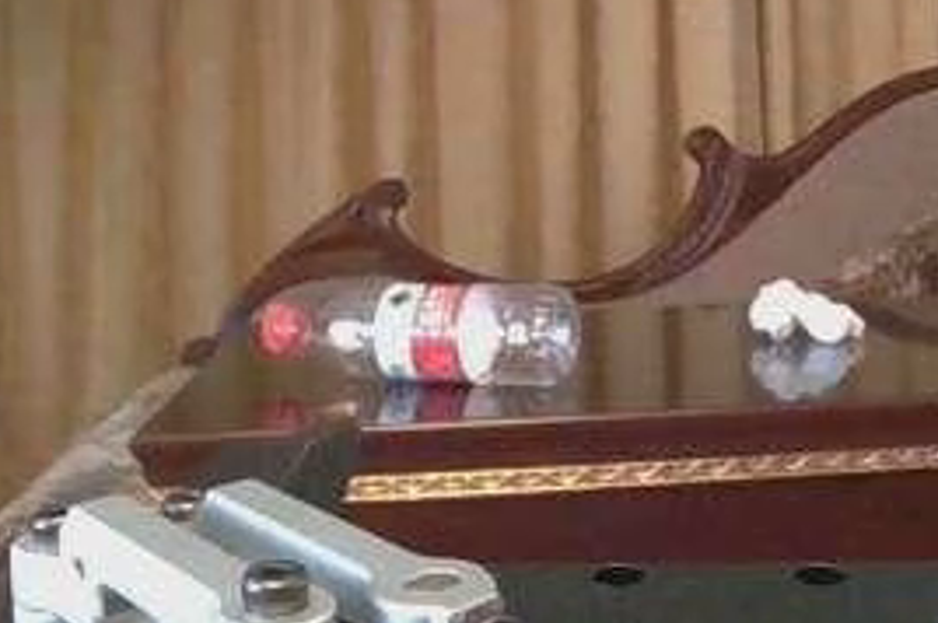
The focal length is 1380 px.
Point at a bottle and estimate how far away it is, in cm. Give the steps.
Pixel: (414, 334)
Endpoints: (253, 325), (575, 337)
Apparent span = √((575 - 253)² + (337 - 325)²) = 322 px
Physical span ≈ 21.2 cm
Distance from the camera = focal length × physical span / apparent span = 1380 × 21.2 / 322 = 90.9 cm
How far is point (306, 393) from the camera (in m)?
0.838
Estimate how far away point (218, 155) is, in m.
2.839
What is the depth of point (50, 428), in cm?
276.3
